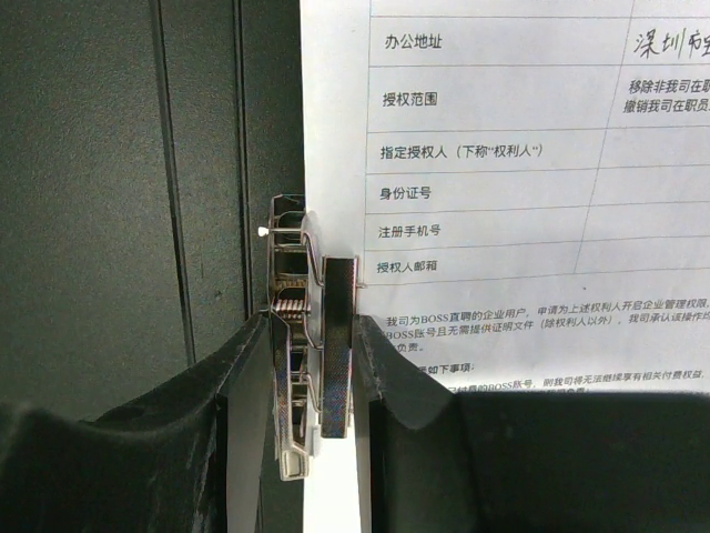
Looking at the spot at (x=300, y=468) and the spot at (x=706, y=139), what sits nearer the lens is the spot at (x=706, y=139).
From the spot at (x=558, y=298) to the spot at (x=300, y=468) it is 10 cm.
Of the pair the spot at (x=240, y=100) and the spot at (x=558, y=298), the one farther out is the spot at (x=558, y=298).
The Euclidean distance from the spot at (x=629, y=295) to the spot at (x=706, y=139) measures 5 cm.
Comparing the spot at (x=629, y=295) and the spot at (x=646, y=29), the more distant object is the spot at (x=629, y=295).
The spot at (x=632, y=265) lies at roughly 15 cm from the camera.
